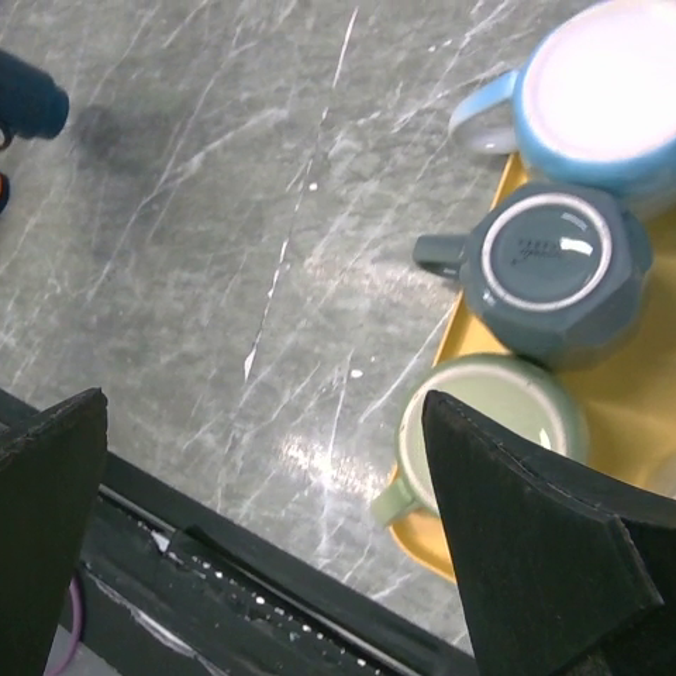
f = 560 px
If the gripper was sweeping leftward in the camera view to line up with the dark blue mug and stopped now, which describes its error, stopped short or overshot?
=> stopped short
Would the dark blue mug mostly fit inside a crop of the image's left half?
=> yes
